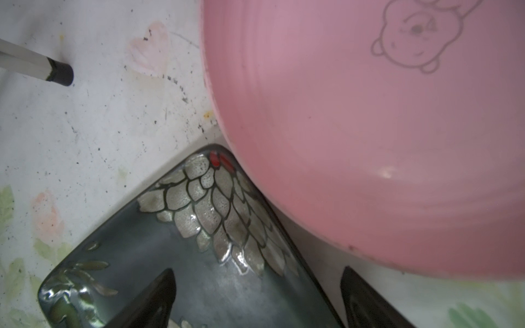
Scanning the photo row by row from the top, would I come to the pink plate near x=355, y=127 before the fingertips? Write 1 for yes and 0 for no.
1
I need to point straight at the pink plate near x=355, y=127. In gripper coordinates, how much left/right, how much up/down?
right 5.1 cm, then up 6.4 cm
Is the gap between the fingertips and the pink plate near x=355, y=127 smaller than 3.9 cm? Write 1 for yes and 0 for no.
0
